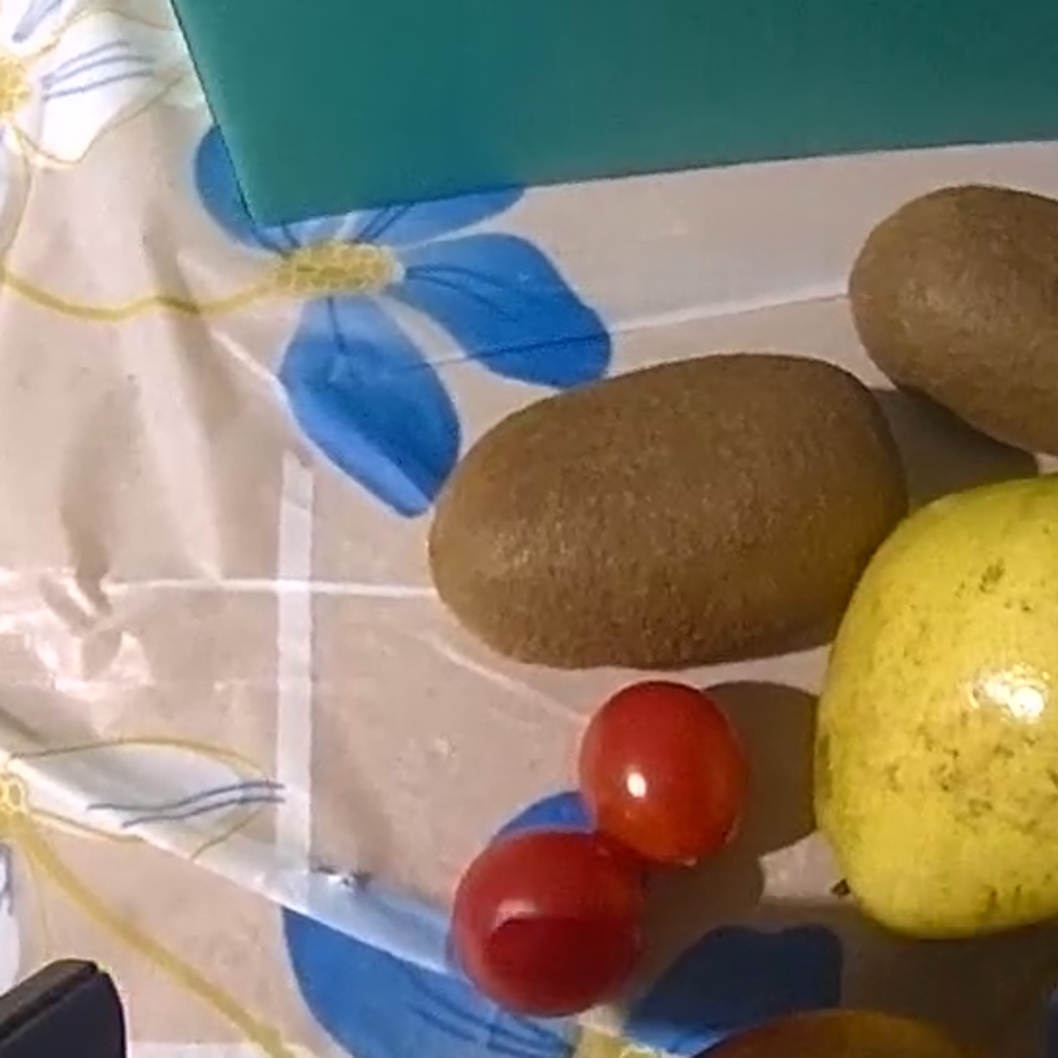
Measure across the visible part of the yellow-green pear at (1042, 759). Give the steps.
Actual size ~ 5.9 cm
Opposite edges: (1030, 477), (1049, 923)
Size in pixels = sqrt((1049 - 1030)**2 + (923 - 477)**2) = 446 px
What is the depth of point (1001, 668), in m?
0.173
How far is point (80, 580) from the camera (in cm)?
24.0
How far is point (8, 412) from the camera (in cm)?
25.6
